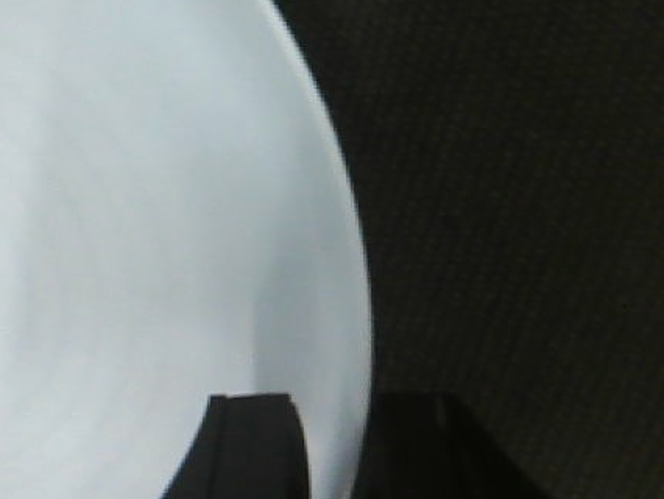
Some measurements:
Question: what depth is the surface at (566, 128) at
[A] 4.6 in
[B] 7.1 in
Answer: A

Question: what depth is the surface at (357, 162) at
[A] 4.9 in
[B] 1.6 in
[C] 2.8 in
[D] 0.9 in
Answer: A

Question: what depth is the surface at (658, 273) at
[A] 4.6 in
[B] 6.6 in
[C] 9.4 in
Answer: A

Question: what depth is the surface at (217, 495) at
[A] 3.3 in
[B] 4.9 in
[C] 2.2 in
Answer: A

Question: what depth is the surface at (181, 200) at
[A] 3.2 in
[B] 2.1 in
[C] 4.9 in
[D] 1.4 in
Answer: C

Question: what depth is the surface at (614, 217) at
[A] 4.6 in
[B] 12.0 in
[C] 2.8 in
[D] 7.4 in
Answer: A

